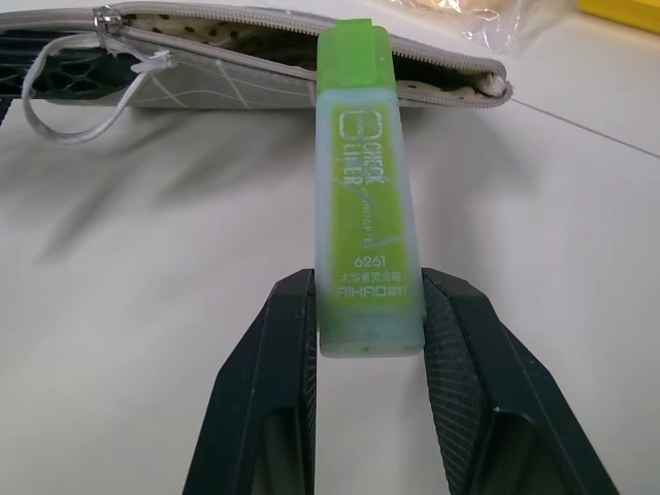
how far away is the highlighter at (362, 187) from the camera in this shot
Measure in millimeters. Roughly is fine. About 96 millimetres
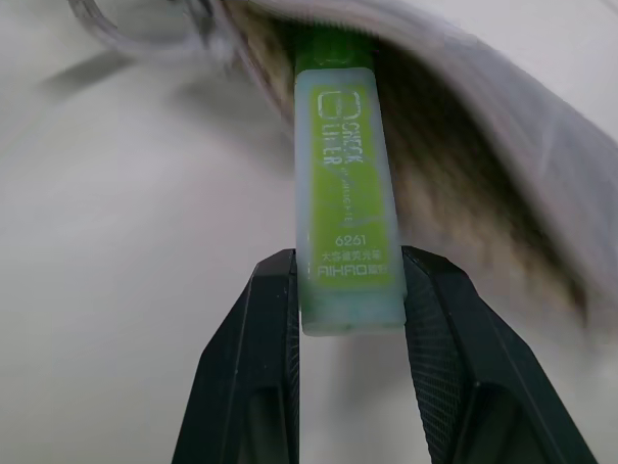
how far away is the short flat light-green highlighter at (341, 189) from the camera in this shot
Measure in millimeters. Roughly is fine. About 92 millimetres
